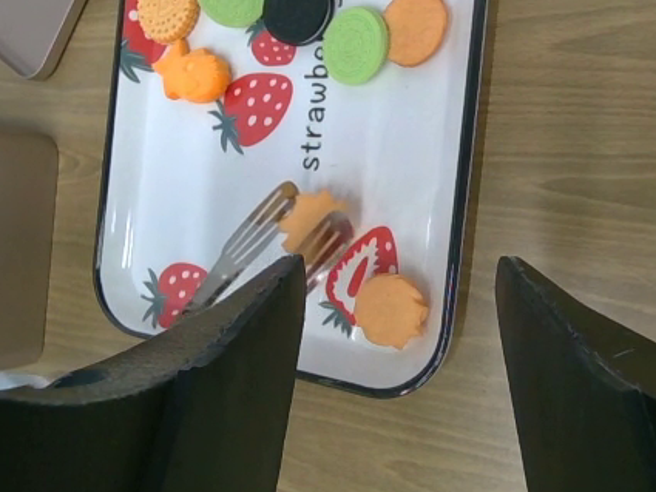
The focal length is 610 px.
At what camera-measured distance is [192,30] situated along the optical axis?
406 millimetres

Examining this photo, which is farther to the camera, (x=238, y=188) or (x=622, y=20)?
(x=238, y=188)

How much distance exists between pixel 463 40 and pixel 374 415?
216 millimetres

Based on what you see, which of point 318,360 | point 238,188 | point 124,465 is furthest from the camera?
point 238,188

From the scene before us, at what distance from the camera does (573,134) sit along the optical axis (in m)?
0.290

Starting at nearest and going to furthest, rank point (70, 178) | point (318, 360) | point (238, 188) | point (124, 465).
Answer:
point (124, 465), point (318, 360), point (238, 188), point (70, 178)

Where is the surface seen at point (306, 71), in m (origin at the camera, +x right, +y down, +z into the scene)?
(-0.013, -0.106, 0.365)

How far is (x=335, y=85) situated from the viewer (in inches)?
13.96

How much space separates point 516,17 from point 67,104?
0.347 metres

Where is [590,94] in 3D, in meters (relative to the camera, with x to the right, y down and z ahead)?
(0.131, -0.076, 0.286)

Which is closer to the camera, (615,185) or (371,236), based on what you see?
(615,185)

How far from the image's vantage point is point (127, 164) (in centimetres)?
43.5

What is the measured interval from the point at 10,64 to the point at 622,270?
49.2 centimetres

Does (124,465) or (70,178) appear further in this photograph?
(70,178)

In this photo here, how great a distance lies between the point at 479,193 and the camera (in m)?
0.316

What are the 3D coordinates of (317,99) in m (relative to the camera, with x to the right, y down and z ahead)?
(-0.006, -0.088, 0.362)

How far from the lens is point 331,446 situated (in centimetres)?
36.9

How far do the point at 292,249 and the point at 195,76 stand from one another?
132mm

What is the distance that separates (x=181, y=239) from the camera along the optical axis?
16.50 inches

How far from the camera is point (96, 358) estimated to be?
468 millimetres

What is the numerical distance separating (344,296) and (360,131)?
3.78 inches

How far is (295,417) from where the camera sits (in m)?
0.380

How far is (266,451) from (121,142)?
36.1 centimetres
